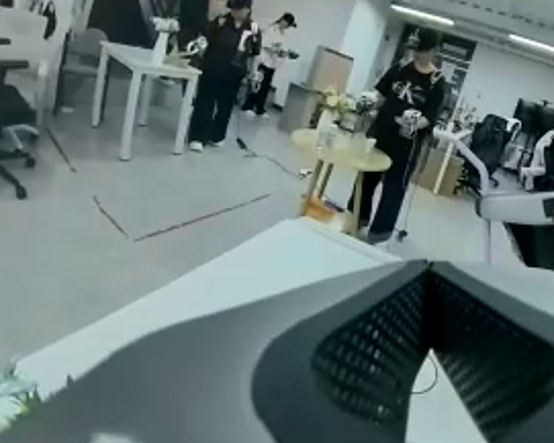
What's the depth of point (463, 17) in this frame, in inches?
Roughly 120.2 inches from the viewpoint.
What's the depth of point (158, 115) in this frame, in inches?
Roughly 140.2 inches from the viewpoint.
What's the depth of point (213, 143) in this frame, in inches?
Roughly 128.7 inches from the viewpoint.
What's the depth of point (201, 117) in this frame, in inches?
Roughly 120.0 inches from the viewpoint.
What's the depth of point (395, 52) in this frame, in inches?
Roughly 153.4 inches from the viewpoint.
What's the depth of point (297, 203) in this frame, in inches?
Roughly 101.2 inches from the viewpoint.
